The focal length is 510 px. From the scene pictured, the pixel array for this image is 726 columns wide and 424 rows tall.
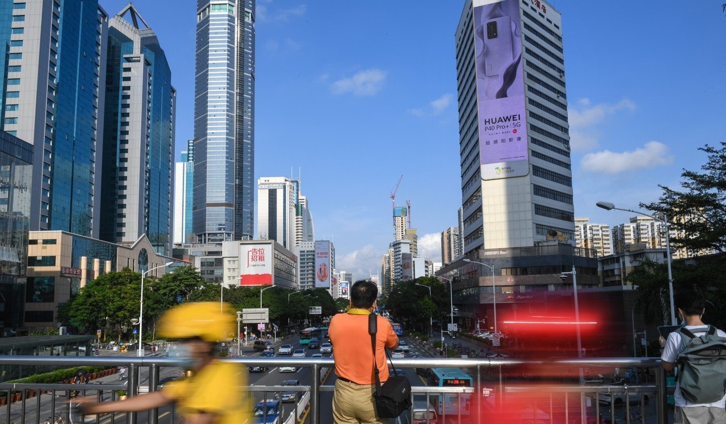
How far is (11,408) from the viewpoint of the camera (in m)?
5.46

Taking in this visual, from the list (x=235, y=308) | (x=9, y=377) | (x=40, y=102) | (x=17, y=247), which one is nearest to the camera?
(x=9, y=377)

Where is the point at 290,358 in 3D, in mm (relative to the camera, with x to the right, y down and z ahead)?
(-757, 1517, 5328)

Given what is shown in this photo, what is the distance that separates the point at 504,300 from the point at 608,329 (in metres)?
40.3

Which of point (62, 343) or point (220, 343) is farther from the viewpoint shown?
point (62, 343)

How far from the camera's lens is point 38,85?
77.2 metres

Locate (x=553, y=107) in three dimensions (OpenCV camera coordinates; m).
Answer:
(27.90, -15.38, 75.31)

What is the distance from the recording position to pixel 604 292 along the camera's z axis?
134ft

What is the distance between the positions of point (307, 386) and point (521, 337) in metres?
5.84

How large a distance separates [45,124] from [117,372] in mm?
87489

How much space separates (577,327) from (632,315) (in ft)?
86.5

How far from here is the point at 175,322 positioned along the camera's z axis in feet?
11.5

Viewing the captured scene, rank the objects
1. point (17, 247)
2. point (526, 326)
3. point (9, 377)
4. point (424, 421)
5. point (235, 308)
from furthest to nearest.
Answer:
1. point (235, 308)
2. point (17, 247)
3. point (526, 326)
4. point (9, 377)
5. point (424, 421)

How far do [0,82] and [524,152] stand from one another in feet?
251

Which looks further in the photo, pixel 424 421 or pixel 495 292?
pixel 495 292

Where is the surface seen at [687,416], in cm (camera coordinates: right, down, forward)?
(279, 175, 440)

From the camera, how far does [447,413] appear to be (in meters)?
5.06

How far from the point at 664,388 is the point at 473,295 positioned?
6981cm

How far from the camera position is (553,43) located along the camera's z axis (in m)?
78.2

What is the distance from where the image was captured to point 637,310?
36531 mm

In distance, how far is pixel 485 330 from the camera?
70.9 meters

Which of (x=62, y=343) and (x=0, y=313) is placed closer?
(x=62, y=343)

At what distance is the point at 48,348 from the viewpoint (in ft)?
107
